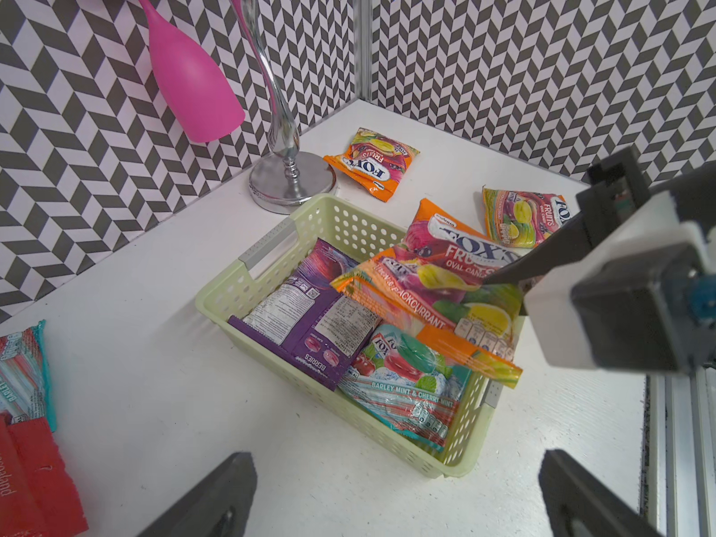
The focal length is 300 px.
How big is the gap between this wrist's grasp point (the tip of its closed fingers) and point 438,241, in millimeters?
181

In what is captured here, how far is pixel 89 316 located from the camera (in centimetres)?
40.8

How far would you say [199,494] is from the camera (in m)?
0.072

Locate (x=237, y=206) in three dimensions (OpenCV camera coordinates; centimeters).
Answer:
(-20.4, -9.7, 53.8)

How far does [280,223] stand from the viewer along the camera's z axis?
1.285ft

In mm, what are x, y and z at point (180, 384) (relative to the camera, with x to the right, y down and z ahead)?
(-198, 124, 347)

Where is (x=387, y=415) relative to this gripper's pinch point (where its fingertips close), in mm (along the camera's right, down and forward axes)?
(26, 93, 222)

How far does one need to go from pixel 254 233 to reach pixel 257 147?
21.7cm

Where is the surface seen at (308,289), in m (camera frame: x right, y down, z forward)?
(-0.060, 0.026, 0.377)

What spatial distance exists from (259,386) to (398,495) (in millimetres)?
180

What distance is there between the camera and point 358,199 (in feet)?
1.818

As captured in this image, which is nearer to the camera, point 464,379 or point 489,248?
point 489,248

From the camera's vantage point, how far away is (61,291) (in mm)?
434

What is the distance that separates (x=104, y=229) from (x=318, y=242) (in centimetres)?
30.9

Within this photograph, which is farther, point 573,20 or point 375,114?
point 375,114

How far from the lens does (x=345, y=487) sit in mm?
282

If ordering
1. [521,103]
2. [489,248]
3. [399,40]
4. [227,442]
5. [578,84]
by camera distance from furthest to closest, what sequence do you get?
[399,40], [521,103], [578,84], [227,442], [489,248]

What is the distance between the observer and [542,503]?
10.23 inches

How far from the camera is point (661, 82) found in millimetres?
500

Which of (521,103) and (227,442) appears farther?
(521,103)

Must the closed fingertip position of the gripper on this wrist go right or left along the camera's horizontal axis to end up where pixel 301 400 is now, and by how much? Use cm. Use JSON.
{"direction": "left", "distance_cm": 6.8}

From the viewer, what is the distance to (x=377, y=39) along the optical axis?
766 mm

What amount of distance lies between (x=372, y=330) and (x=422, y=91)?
2.137ft

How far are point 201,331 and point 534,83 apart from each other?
74.7 centimetres

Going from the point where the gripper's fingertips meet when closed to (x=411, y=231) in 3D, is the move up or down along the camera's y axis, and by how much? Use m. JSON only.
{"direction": "up", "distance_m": 0.084}

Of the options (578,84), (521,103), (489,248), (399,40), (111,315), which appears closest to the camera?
(489,248)

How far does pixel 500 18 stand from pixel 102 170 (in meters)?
0.726
